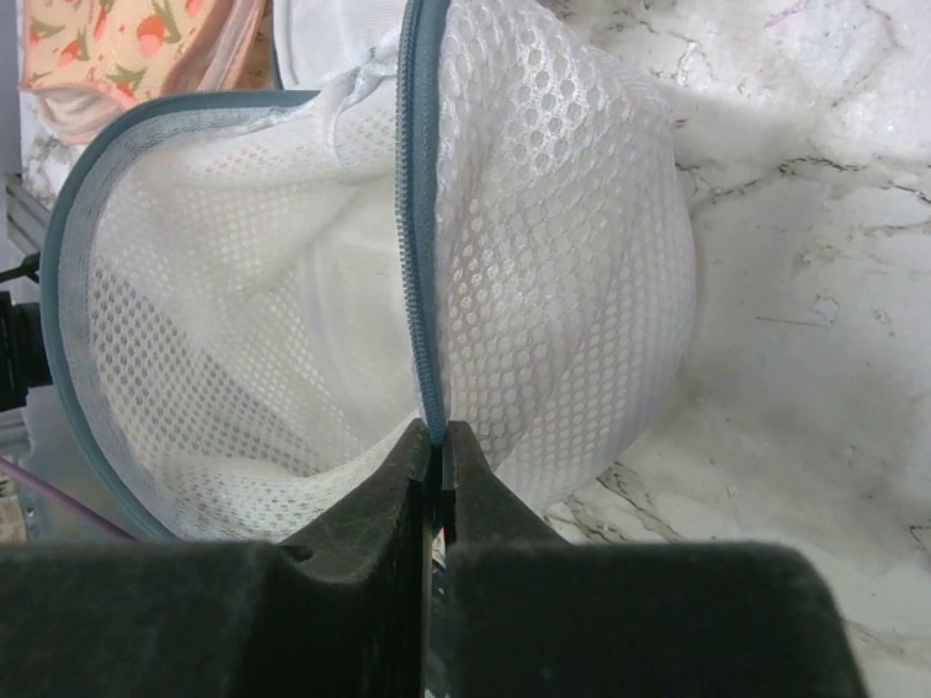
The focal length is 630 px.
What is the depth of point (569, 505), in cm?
22.9
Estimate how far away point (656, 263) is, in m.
0.159
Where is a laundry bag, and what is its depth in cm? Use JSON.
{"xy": [376, 250], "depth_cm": 21.6}
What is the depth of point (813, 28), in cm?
15.7
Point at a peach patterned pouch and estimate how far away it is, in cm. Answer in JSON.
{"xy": [115, 51], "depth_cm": 35.5}
